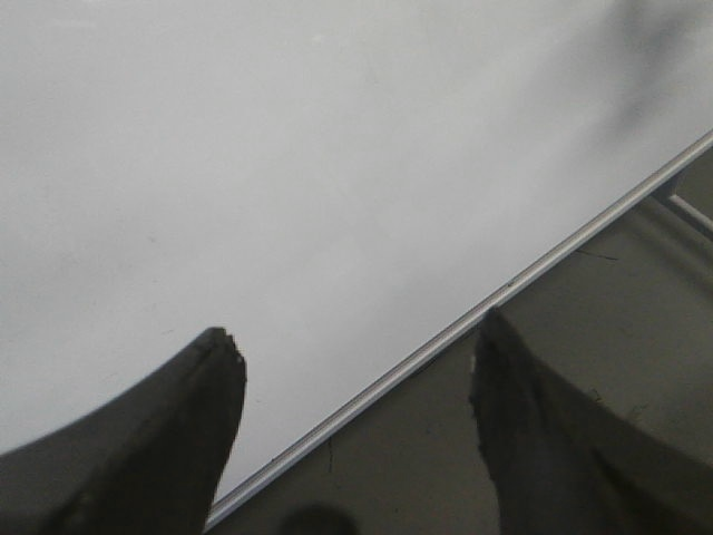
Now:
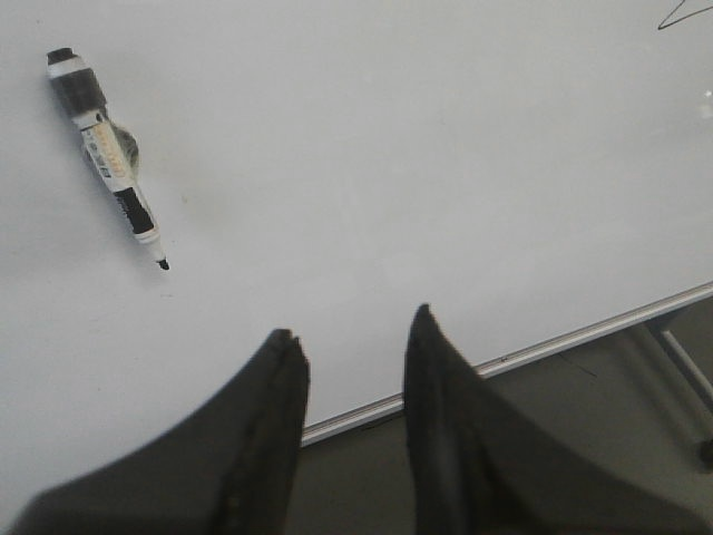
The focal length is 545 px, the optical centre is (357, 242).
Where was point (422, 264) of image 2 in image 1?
[415, 213]
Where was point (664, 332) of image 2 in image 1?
[671, 197]
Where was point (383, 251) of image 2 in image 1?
[374, 212]
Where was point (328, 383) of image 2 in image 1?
[361, 350]
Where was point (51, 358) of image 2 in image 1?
hidden
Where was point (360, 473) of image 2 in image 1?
[421, 415]
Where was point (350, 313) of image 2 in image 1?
[361, 280]
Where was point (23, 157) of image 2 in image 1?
out of view
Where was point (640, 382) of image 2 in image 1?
[660, 252]
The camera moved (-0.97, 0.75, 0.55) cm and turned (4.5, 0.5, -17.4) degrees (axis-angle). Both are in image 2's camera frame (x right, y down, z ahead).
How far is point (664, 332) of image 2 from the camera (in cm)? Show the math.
Same point in image 1: (671, 197)
Lens distortion: small
Without the rotation = (671, 197) rotated by (-4.5, -0.5, 17.4) degrees = (658, 334)
Disparity in x = 658 − 664 = -6 px, too small to triangulate
Estimated depth ≈ 124.7 cm
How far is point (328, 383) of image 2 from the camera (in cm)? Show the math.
Same point in image 1: (361, 350)
Lens distortion: small
Without the rotation = (361, 350) rotated by (-4.5, -0.5, 17.4) degrees = (317, 390)
Disparity in x = 317 − 328 = -11 px
Pixels from centre = 317 − 357 = -40 px
Depth = (focal length × move right − pixels from centre × move ahead) ÷ disparity = (545 × (-0.97) − (-40) × 0.55) ÷ (-11) = (-528.65 − (-22)) ÷ (-11) = -506.65 ÷ (-11) = 46.1 cm
